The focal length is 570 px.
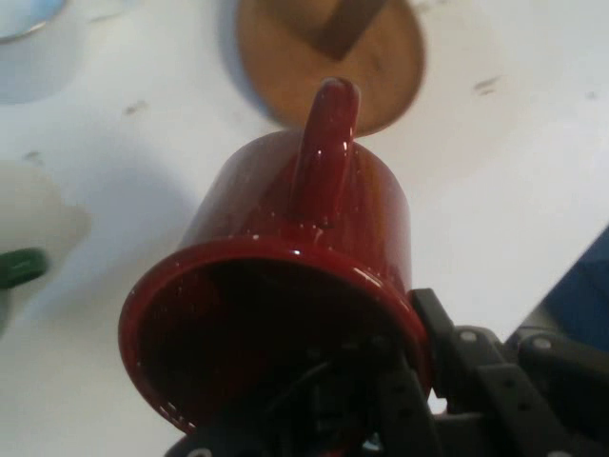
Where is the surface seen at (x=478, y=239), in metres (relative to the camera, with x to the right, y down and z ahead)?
(0.137, 0.009, 0.459)

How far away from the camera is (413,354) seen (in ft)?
0.487

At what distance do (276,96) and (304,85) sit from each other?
0.025 metres

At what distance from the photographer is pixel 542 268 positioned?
0.470m

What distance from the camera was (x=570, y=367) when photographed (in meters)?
0.129

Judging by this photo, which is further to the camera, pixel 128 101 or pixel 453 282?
pixel 453 282

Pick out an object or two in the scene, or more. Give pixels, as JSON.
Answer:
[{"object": "red mug", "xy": [295, 286]}]

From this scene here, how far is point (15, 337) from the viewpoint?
36.0 cm

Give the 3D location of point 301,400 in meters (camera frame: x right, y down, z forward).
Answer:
(-0.001, 0.038, 0.128)

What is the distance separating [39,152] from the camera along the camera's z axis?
0.382 meters

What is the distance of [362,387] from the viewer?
0.135 m

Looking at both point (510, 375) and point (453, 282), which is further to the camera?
point (453, 282)

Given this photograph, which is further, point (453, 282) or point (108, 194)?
point (453, 282)

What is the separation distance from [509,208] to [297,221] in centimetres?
36.7

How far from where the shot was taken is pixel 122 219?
38.7cm

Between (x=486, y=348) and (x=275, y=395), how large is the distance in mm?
50

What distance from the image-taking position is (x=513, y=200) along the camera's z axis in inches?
18.60

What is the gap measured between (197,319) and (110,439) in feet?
0.691
